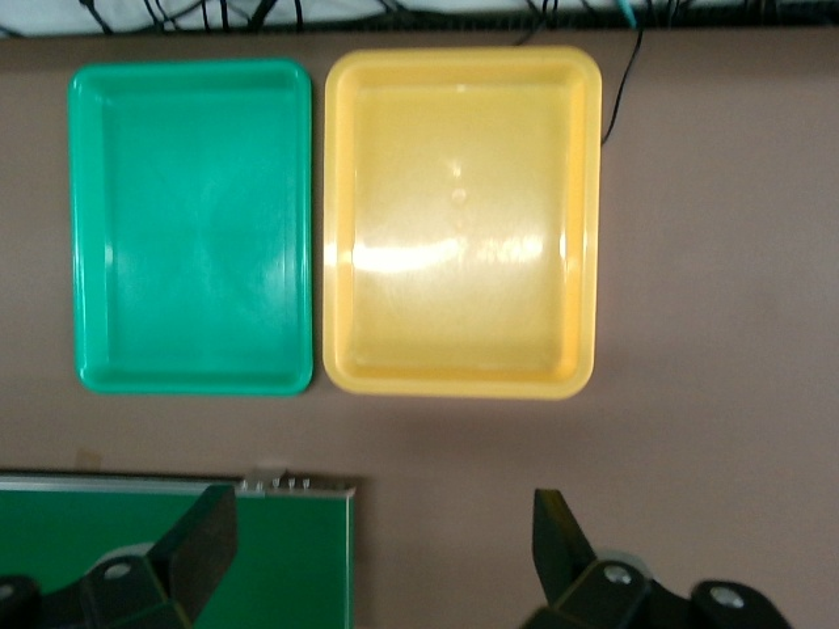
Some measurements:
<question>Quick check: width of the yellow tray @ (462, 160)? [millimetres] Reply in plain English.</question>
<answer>For the yellow tray @ (462, 160), the width is 263 mm.</answer>
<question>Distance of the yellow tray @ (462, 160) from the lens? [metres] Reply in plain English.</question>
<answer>The yellow tray @ (462, 160) sits 0.512 m from the camera.</answer>
